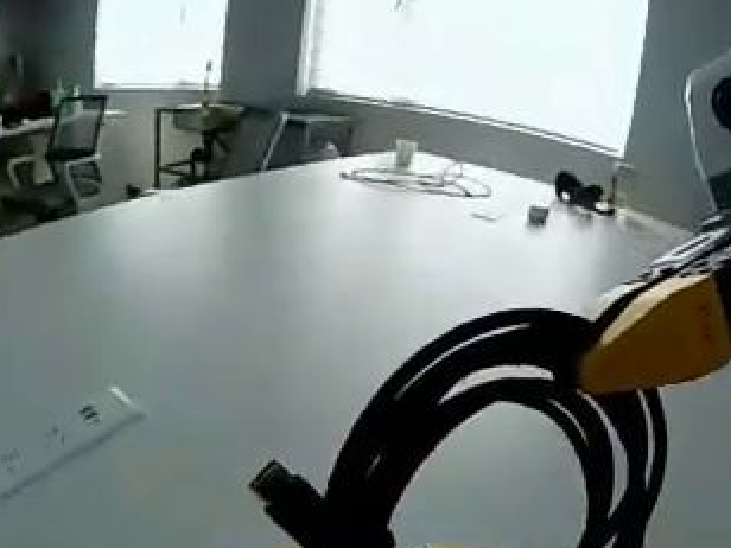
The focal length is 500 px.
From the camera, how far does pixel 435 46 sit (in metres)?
2.307

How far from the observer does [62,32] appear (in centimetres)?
381.3

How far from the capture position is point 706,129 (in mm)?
176

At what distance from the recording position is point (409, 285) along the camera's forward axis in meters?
0.722

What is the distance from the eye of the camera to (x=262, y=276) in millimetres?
692

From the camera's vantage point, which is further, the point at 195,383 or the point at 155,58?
the point at 155,58

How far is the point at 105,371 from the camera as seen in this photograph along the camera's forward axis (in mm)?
445

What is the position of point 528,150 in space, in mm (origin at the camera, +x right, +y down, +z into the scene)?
(741, -579, 2181)

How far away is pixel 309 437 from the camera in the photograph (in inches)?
15.75

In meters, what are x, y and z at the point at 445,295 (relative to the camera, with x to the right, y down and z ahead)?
(0.112, 0.029, 0.701)

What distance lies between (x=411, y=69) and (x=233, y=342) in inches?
87.41

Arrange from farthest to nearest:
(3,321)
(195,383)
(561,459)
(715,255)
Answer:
1. (3,321)
2. (195,383)
3. (561,459)
4. (715,255)

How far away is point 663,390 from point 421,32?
2.256 m

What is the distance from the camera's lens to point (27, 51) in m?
4.212

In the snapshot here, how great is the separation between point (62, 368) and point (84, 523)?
0.210m

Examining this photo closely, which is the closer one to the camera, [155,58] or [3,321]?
[3,321]

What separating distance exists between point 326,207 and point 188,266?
1.357ft
